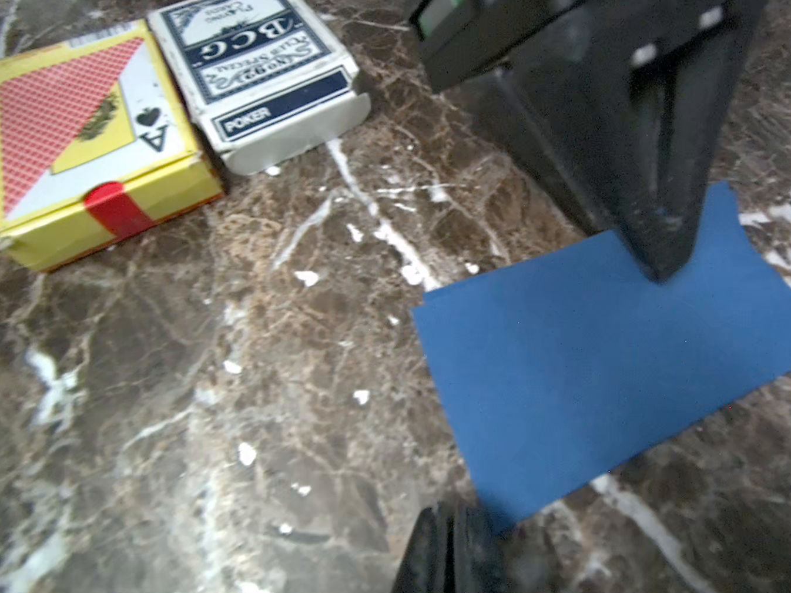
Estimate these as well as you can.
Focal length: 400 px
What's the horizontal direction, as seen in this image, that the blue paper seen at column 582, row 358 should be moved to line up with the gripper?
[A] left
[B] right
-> A
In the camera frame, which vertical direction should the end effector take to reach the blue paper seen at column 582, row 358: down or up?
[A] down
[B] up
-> B
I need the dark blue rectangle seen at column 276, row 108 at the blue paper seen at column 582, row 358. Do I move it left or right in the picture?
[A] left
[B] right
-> B
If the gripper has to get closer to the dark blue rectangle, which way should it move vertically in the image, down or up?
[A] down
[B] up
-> B
